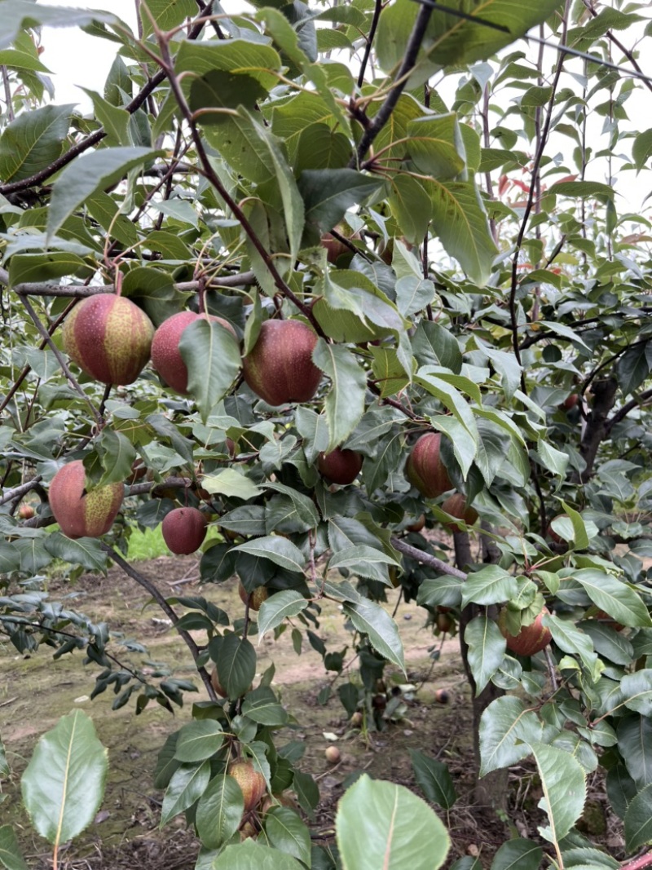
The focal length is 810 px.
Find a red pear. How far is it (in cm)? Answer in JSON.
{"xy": [108, 338], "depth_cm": 67.3}
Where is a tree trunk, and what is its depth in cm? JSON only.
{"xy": [480, 701], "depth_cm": 152.4}
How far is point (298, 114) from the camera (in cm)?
62.8
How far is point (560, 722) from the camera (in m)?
0.891
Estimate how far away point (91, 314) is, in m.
0.670
